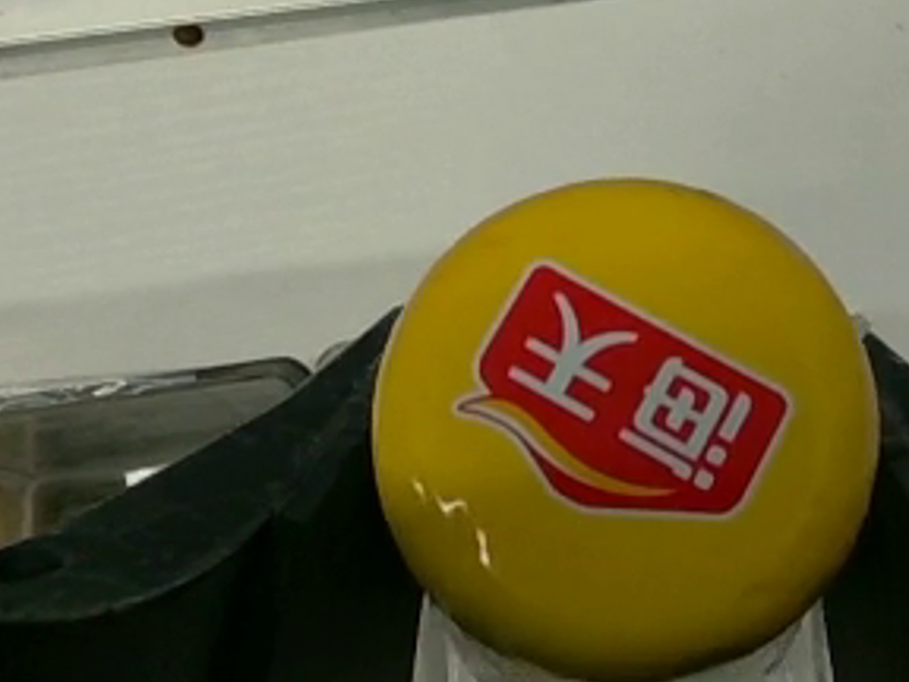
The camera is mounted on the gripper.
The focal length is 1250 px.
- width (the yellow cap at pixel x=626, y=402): 3.6 cm
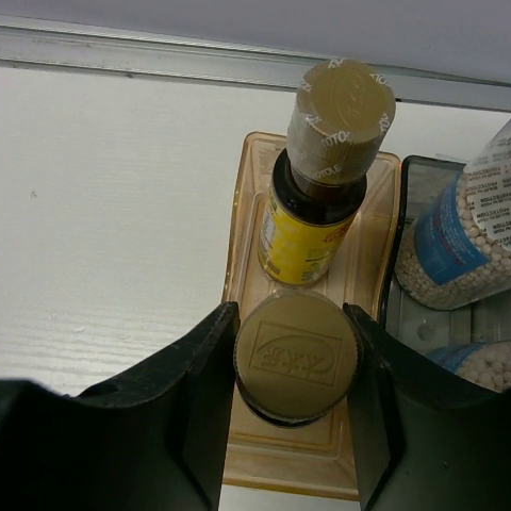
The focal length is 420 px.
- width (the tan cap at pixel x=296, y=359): 3.0 cm
